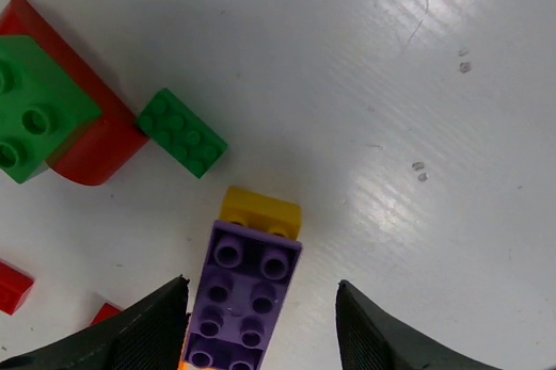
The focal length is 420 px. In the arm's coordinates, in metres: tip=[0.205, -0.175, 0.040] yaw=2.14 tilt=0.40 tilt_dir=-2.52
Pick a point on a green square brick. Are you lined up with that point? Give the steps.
Green square brick: pixel (16, 106)
Going straight down, the gripper lands at: (260, 288)
Error right in the picture: about -0.072 m
Error up in the picture: about 0.063 m
Picture right, in the arm's axes = (cos(yaw), sin(yaw)) = (cos(2.14), sin(2.14)) = (-0.539, 0.842)
Picture up, in the arm's axes = (-sin(yaw), cos(yaw)) = (-0.842, -0.539)
Move = error right * picture right + error up * picture up = -0.072 * (-0.539, 0.842) + 0.063 * (-0.842, -0.539) = (-0.014, -0.095) m
Target = tip + move = (0.205, -0.175) + (-0.014, -0.095) = (0.191, -0.270) m
Length of the move = sqrt((-0.014)^2 + (-0.095)^2) = 0.096 m
Lined up (within 0.02 m)? 0.096 >= 0.02, so no
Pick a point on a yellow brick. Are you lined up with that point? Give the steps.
Yellow brick: pixel (261, 210)
Going straight down, the gripper lands at: (260, 288)
Error right in the picture: about 0.000 m
Error up in the picture: about 0.024 m
Picture right, in the arm's axes = (cos(yaw), sin(yaw)) = (cos(2.14), sin(2.14)) = (-0.539, 0.842)
Picture up, in the arm's axes = (-sin(yaw), cos(yaw)) = (-0.842, -0.539)
Move = error right * picture right + error up * picture up = 0.000 * (-0.539, 0.842) + 0.024 * (-0.842, -0.539) = (-0.020, -0.013) m
Target = tip + move = (0.205, -0.175) + (-0.020, -0.013) = (0.185, -0.188) m
Length of the move = sqrt((-0.020)^2 + (-0.013)^2) = 0.024 m
Lined up (within 0.02 m)? 0.024 >= 0.02, so no
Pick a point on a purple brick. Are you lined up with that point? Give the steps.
Purple brick: pixel (241, 302)
Going straight down, the gripper lands at: (260, 288)
Error right in the picture: about -0.007 m
Error up in the picture: about -0.005 m
Picture right, in the arm's axes = (cos(yaw), sin(yaw)) = (cos(2.14), sin(2.14)) = (-0.539, 0.842)
Picture up, in the arm's axes = (-sin(yaw), cos(yaw)) = (-0.842, -0.539)
Move = error right * picture right + error up * picture up = -0.007 * (-0.539, 0.842) + (-0.005) * (-0.842, -0.539) = (0.008, -0.003) m
Target = tip + move = (0.205, -0.175) + (0.008, -0.003) = (0.213, -0.178) m
Length of the move = sqrt(0.008^2 + (-0.003)^2) = 0.009 m
Lined up (within 0.02 m)? 0.009 < 0.02, so yes
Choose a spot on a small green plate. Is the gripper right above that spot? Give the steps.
Small green plate: pixel (181, 132)
Going straight down, the gripper lands at: (260, 288)
Error right in the picture: about -0.031 m
Error up in the picture: about 0.048 m
Picture right, in the arm's axes = (cos(yaw), sin(yaw)) = (cos(2.14), sin(2.14)) = (-0.539, 0.842)
Picture up, in the arm's axes = (-sin(yaw), cos(yaw)) = (-0.842, -0.539)
Move = error right * picture right + error up * picture up = -0.031 * (-0.539, 0.842) + 0.048 * (-0.842, -0.539) = (-0.024, -0.052) m
Target = tip + move = (0.205, -0.175) + (-0.024, -0.052) = (0.181, -0.227) m
Length of the move = sqrt((-0.024)^2 + (-0.052)^2) = 0.057 m
Lined up (within 0.02 m)? 0.057 >= 0.02, so no
